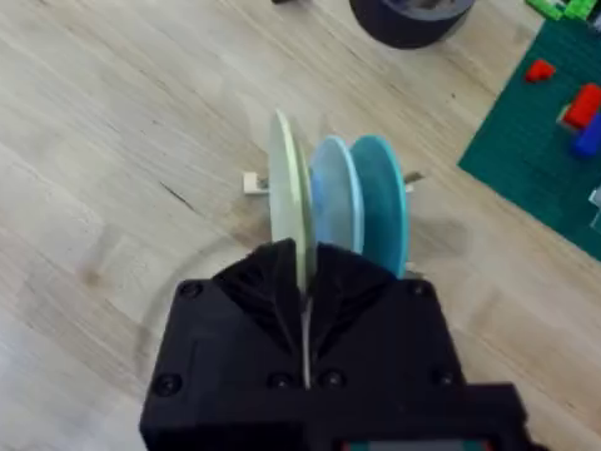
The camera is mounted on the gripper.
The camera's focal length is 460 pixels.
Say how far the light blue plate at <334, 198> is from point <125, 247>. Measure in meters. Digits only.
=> 0.168
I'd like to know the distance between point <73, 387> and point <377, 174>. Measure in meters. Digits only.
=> 0.260
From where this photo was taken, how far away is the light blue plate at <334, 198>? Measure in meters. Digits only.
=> 0.260
